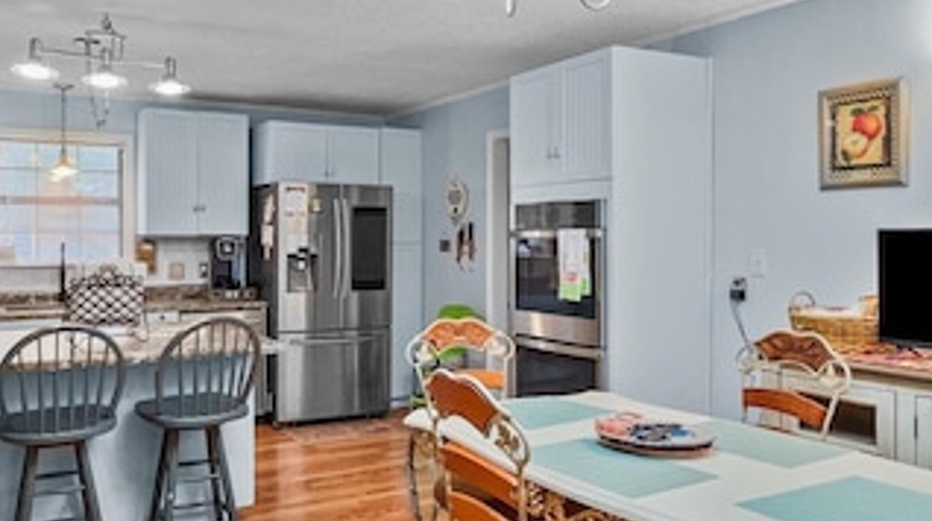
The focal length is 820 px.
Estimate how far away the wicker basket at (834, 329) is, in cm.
318.4
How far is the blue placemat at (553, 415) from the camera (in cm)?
264.2
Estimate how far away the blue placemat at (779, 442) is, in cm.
221.9
